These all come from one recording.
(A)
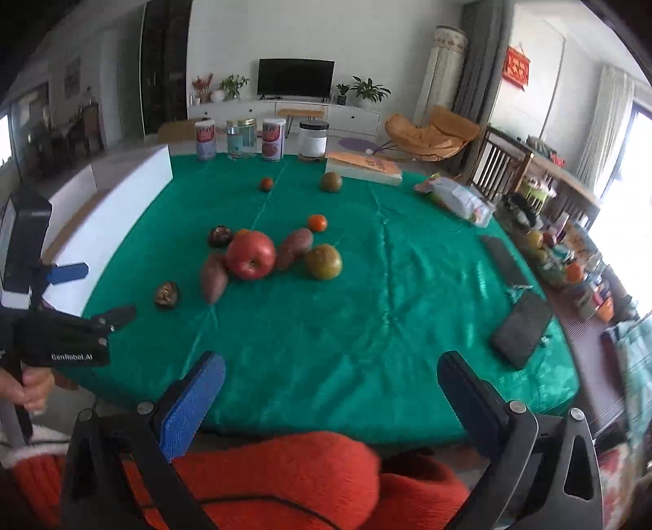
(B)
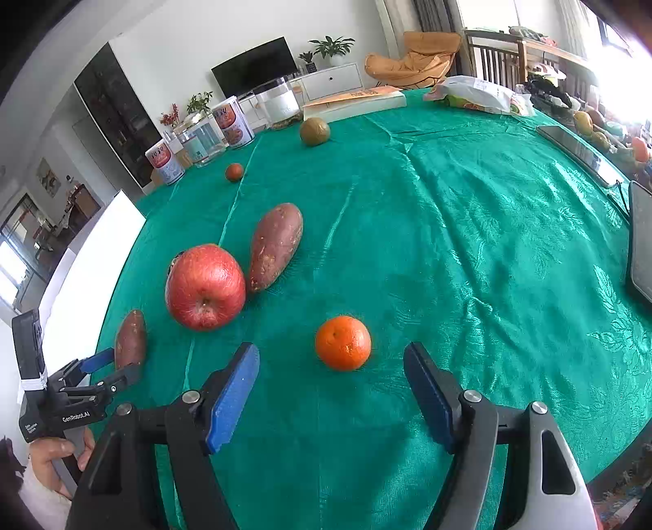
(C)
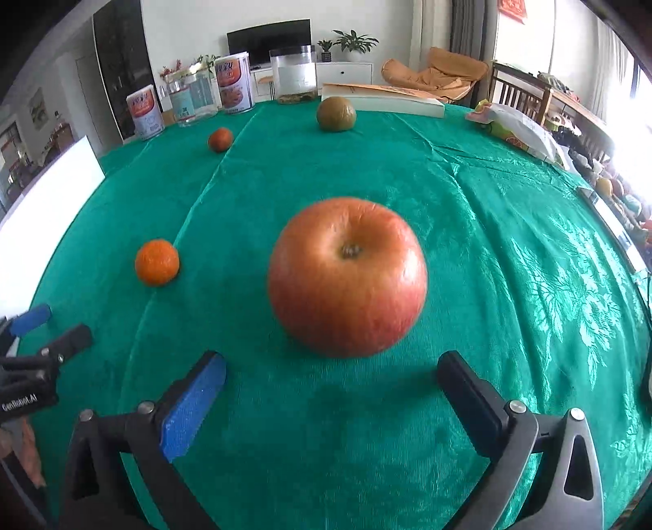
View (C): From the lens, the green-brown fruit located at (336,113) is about 250 mm away.
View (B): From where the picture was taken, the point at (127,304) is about 283 mm away.
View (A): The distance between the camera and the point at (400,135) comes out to 1758 mm.
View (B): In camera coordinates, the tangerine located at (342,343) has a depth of 137 mm.
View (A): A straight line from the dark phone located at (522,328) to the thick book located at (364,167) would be 539 mm long.
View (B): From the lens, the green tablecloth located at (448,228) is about 192 mm away.
